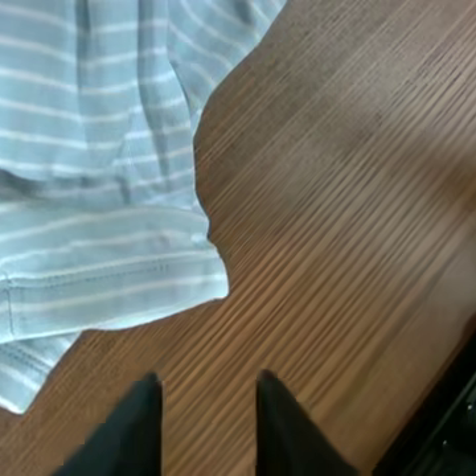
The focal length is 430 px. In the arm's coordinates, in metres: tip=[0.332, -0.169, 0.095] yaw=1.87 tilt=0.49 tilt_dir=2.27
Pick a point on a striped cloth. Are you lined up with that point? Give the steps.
Striped cloth: at (60, 246)
Where the gripper would land: (122, 282)
Offset right in the picture: about -0.020 m
Offset up in the picture: about 0.014 m
Picture right, in the arm's axes = (cos(yaw), sin(yaw)) = (cos(1.87), sin(1.87)) = (-0.295, 0.956)
Picture up, in the arm's axes = (-sin(yaw), cos(yaw)) = (-0.956, -0.295)
Move = offset right * picture right + offset up * picture up = -0.020 * (-0.295, 0.956) + 0.014 * (-0.956, -0.295) = (-0.007, -0.023) m
New position = tip + move = (0.332, -0.169) + (-0.007, -0.023) = (0.325, -0.192) m
Distance to move = sqrt((-0.007)^2 + (-0.023)^2) = 0.024 m
Lined up (within 0.02 m)? 0.024 >= 0.02, so no
